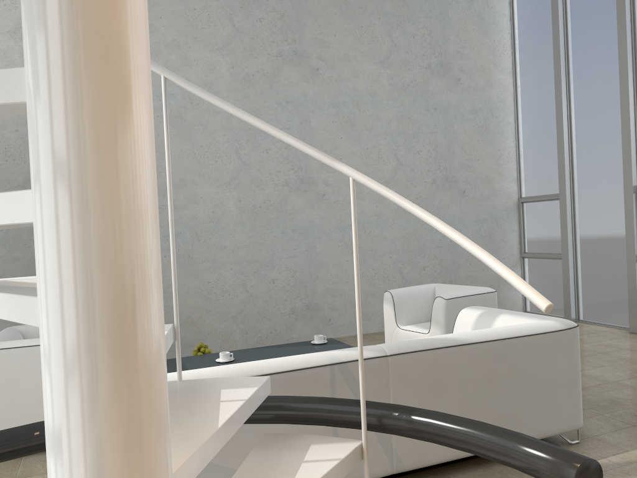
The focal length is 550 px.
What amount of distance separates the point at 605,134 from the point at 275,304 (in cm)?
433

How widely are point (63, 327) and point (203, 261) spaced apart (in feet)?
17.3

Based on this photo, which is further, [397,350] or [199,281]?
[199,281]

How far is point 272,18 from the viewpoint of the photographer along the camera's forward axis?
6380mm

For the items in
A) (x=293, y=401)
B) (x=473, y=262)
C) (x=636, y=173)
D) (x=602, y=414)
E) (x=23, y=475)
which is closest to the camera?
(x=293, y=401)

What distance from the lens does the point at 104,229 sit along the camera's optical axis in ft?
2.81

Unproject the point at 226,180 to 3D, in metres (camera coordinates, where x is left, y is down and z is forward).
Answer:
(1.03, -0.66, 6.16)

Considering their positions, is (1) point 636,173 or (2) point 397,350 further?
(1) point 636,173

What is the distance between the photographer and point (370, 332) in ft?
22.5

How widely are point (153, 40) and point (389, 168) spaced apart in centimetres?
311

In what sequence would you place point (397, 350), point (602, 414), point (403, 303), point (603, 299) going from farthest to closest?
point (603, 299) > point (403, 303) > point (602, 414) > point (397, 350)

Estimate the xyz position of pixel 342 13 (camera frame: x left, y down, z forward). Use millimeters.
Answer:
(-292, -2746, 6717)

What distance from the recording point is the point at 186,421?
1503 millimetres

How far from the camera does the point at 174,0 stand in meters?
5.96

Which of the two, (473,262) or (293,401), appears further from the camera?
(473,262)

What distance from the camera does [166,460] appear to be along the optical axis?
939mm

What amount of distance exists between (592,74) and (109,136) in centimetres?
697

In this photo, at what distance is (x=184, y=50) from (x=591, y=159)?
4.90 m

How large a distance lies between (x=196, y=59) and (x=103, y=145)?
5.59m

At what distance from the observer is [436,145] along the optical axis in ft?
23.7

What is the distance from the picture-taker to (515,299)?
7714mm

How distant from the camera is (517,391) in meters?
2.99

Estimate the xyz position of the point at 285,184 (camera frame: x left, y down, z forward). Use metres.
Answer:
(0.39, -0.63, 6.43)
